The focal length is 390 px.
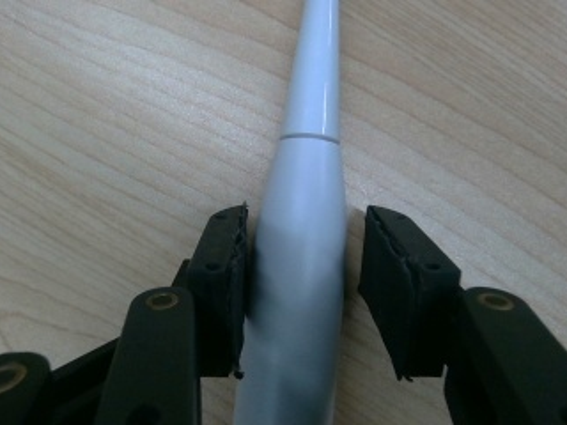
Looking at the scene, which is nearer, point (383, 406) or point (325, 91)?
point (325, 91)

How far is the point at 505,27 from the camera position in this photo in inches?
4.60

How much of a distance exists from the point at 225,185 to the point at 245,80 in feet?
0.104

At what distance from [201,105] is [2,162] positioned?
0.201 feet

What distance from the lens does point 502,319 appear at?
0.062 metres

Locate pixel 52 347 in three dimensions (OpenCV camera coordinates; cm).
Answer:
(-6.7, 3.9, 10.9)

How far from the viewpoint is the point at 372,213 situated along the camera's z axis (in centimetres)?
9.0

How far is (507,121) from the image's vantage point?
115mm

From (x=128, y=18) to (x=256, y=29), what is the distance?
0.039 metres

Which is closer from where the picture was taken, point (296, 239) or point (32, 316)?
point (296, 239)

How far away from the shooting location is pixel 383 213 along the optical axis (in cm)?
8.8

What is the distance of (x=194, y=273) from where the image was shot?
6.8cm

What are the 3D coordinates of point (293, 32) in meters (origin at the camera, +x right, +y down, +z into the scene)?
(0.003, -0.054, 0.115)

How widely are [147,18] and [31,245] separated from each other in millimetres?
76

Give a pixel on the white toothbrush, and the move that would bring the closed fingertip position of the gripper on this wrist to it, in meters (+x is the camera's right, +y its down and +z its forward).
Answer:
[302,231], offset (-0.002, -0.002, -0.029)

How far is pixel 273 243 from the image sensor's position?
0.277 feet

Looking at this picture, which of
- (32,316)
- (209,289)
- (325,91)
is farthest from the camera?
(32,316)

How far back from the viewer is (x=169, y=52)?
0.114m
